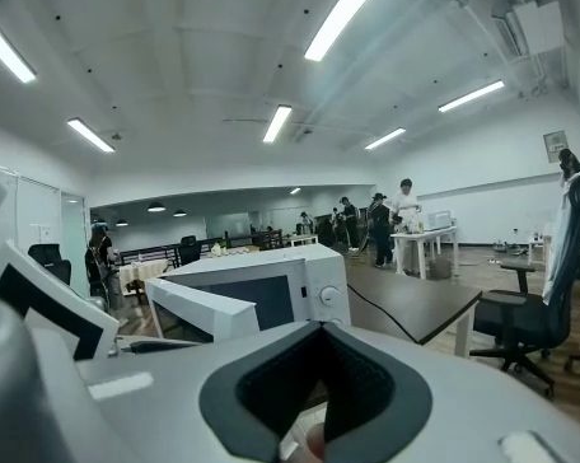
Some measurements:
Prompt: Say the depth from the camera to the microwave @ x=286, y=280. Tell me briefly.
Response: Estimated at 0.43 m.

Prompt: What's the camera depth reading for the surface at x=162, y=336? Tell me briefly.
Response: I'd say 0.38 m.

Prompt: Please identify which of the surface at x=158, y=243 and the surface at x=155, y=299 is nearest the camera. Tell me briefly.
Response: Going with the surface at x=155, y=299.

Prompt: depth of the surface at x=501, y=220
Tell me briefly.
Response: The camera is 2.67 m from the surface at x=501, y=220.

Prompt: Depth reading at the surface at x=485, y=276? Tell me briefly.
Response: Depth: 1.92 m.

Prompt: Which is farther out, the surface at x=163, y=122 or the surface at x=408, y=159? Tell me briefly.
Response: The surface at x=408, y=159 sits farther back.

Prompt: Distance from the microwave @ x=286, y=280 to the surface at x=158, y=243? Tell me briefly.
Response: 6.31 m

